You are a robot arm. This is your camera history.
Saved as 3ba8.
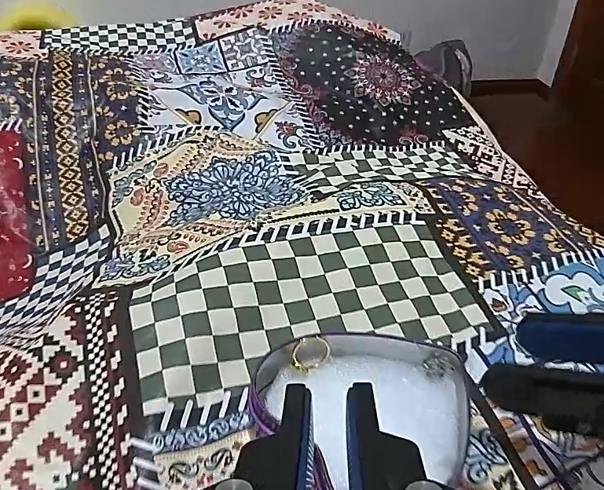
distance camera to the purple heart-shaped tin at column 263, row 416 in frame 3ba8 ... 188mm
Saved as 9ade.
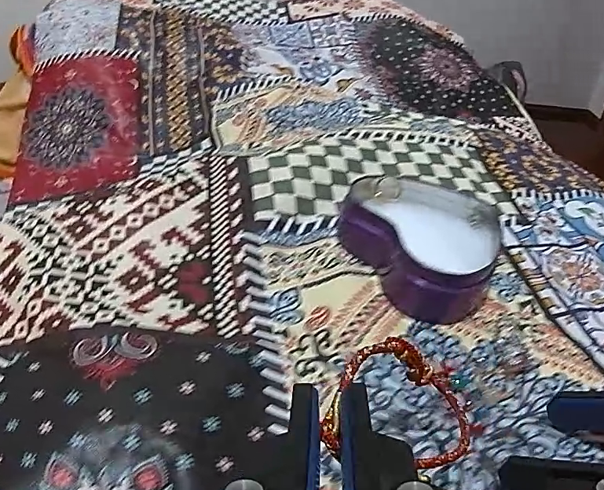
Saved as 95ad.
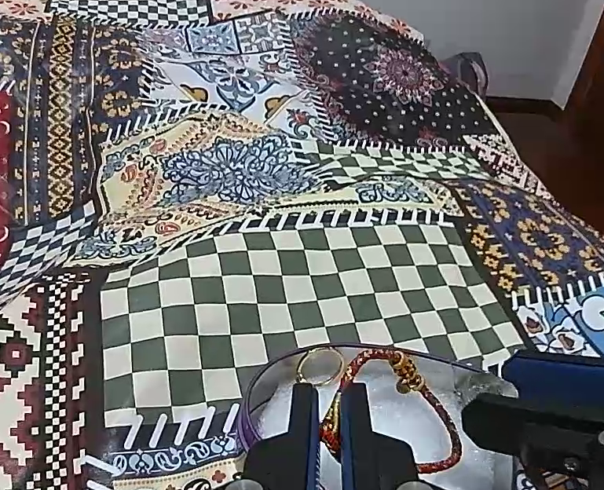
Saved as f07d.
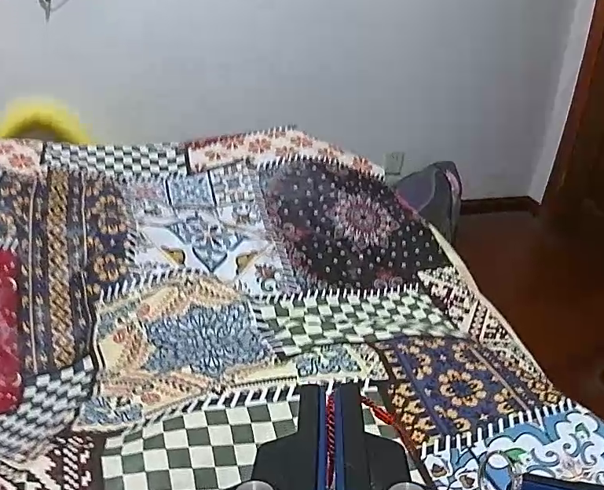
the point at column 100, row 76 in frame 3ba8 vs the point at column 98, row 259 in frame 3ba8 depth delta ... 152mm
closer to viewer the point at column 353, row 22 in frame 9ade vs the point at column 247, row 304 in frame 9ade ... The point at column 247, row 304 in frame 9ade
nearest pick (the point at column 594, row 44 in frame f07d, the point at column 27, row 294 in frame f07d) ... The point at column 27, row 294 in frame f07d
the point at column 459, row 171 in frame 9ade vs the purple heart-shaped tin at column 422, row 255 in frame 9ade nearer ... The purple heart-shaped tin at column 422, row 255 in frame 9ade
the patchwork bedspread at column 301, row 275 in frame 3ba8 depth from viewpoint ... 287mm
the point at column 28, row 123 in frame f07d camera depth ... 1174mm
